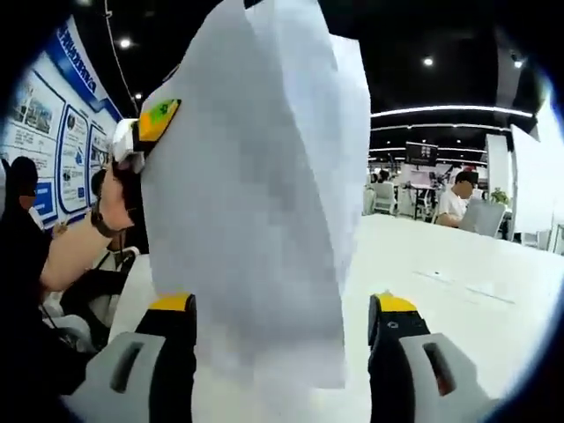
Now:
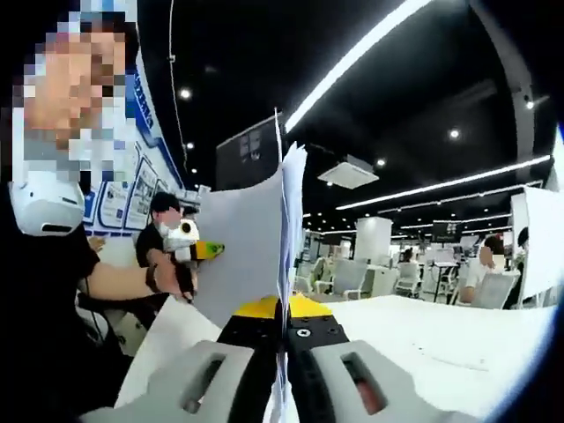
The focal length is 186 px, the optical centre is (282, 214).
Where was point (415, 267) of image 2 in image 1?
[391, 188]
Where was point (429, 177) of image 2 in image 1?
[400, 100]
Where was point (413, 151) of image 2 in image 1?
[382, 73]
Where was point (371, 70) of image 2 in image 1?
out of view
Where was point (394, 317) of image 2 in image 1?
[390, 236]
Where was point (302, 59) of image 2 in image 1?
out of view
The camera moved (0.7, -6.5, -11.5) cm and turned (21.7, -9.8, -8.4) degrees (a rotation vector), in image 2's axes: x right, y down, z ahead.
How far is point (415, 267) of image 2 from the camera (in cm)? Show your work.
In image 1: (391, 188)
Lens distortion: too large to triangulate
Depth ≈ 268.0 cm
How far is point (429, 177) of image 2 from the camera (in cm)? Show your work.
In image 1: (400, 100)
Lens distortion: too large to triangulate
Depth ≈ 316.2 cm
